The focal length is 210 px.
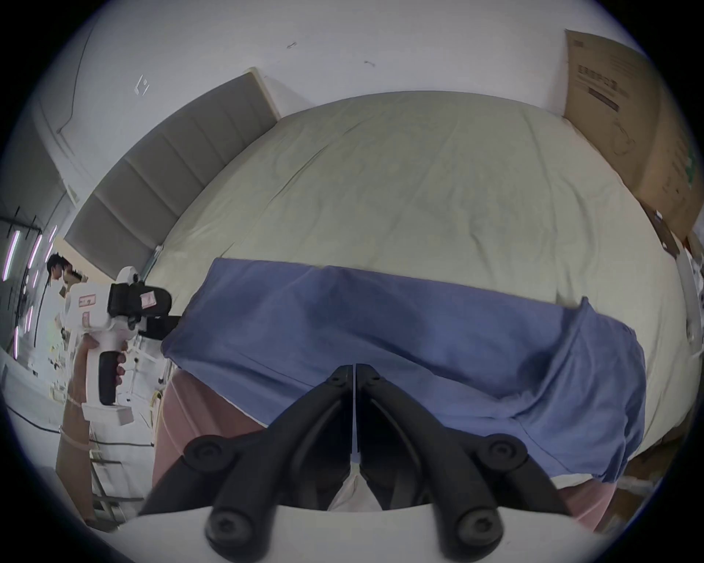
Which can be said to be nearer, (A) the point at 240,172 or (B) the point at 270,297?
(B) the point at 270,297

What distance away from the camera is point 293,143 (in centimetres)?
53.7

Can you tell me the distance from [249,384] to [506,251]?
0.333 m

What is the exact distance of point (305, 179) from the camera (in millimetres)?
386

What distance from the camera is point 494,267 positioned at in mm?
199

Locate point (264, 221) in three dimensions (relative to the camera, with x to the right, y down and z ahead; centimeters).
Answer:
(-16.0, -10.9, 34.8)

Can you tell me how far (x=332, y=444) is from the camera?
6.6 cm

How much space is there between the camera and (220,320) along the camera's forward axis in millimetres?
255

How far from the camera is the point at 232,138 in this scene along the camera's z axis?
68.4 centimetres

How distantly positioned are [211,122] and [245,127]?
195 millimetres

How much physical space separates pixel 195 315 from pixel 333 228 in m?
0.263

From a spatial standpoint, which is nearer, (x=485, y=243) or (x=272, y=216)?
(x=485, y=243)

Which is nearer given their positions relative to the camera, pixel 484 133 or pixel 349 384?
pixel 349 384

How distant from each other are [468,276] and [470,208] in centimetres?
11.2

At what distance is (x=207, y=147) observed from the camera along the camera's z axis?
59.3 cm

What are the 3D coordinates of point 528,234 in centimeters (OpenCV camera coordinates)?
(23.0, -6.1, 20.3)

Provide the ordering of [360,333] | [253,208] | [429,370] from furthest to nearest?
[253,208], [360,333], [429,370]

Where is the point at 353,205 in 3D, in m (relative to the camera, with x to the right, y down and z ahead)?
(0.002, -0.117, 0.304)

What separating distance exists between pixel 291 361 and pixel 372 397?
14.9cm

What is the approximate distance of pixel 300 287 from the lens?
24.3 centimetres

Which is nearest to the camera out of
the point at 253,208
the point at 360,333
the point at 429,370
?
the point at 429,370

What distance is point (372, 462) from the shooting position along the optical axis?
72 millimetres

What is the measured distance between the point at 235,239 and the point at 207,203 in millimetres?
322
